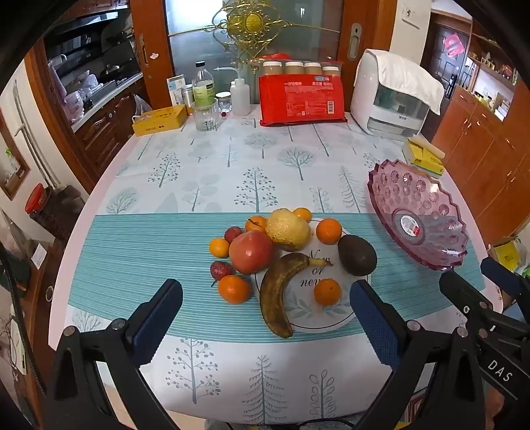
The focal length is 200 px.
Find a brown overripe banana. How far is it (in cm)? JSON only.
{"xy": [278, 294], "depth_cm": 26.8}
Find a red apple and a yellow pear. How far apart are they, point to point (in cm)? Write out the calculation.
Red apple: at (251, 251), depth ≈ 27.2 cm
Yellow pear: at (287, 232), depth ≈ 28.6 cm
Difference in the image plane ≈ 5.7 cm
Depth difference = 28.6 - 27.2 = 1.4 cm
Straight-line distance = sqrt(difference in the image plane^2 + depth difference^2) = sqrt(5.7^2 + 1.4^2) = 5.9 cm
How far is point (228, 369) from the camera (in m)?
0.23
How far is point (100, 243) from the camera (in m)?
0.33
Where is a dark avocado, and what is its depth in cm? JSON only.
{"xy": [357, 255], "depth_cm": 28.2}
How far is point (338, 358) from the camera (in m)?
0.24
